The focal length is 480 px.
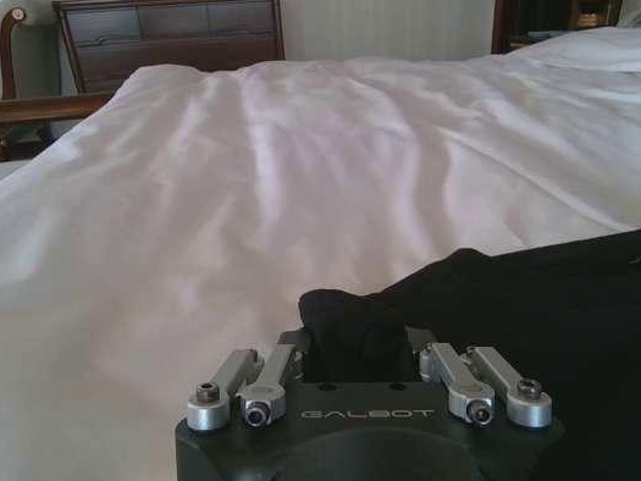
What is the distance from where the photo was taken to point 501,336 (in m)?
0.217

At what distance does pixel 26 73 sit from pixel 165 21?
0.740 metres

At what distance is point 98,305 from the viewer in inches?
10.18

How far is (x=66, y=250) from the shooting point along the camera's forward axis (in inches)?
11.92

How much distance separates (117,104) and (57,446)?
28.59 inches

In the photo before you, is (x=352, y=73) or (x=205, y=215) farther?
(x=352, y=73)

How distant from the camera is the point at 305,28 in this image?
314.2 centimetres

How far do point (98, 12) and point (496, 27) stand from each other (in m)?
2.492

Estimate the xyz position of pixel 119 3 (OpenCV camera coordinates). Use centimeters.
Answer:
(-103.8, -122.6, 246.0)

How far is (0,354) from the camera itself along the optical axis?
206 mm

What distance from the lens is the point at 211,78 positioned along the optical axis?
1.128m

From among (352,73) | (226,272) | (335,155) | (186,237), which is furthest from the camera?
(352,73)

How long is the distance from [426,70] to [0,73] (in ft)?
6.908

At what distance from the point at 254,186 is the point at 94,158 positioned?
0.184 metres

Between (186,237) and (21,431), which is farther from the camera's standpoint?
(186,237)

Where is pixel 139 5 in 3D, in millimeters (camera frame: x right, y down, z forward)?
(-940, -1224, 2483)

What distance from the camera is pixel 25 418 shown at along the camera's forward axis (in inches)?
7.10

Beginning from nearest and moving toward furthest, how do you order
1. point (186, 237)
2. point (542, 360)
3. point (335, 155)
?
point (542, 360), point (186, 237), point (335, 155)

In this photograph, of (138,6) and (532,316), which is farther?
(138,6)

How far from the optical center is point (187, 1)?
2518 millimetres

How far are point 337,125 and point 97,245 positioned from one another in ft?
1.156

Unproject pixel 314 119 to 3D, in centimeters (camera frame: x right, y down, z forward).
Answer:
(-0.8, -15.8, 62.5)

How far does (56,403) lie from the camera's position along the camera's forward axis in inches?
7.51
